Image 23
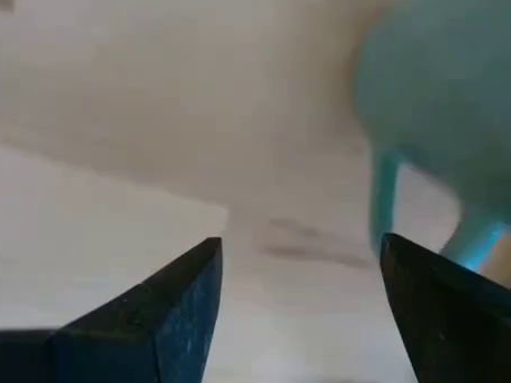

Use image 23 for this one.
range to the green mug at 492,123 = 0.082 m.
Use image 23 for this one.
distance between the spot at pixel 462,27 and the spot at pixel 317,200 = 0.093 m.
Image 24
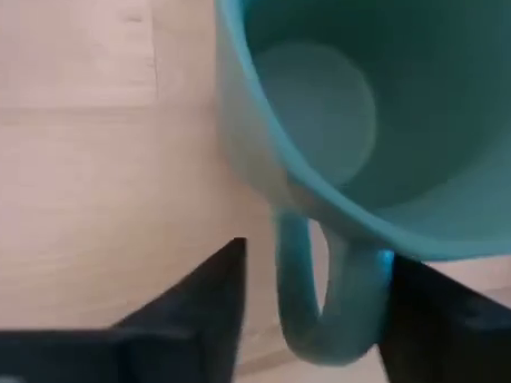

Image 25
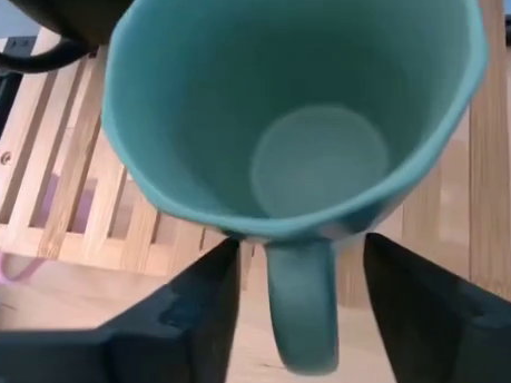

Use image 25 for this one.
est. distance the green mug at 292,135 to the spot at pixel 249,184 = 0.026 m.
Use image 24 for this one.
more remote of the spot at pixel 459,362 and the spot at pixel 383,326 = The spot at pixel 383,326.
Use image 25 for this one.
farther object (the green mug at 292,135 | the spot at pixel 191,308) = The green mug at 292,135.
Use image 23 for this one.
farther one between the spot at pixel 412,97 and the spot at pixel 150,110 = The spot at pixel 150,110.
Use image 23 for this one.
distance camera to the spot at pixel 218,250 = 0.094 m.
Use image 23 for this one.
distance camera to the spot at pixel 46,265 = 0.150 m.
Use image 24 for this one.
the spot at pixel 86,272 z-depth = 0.134 m.
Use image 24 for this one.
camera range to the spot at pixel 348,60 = 0.142 m.
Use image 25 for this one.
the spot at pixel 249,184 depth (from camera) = 0.134 m.
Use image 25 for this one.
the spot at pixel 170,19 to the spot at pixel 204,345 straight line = 0.084 m.
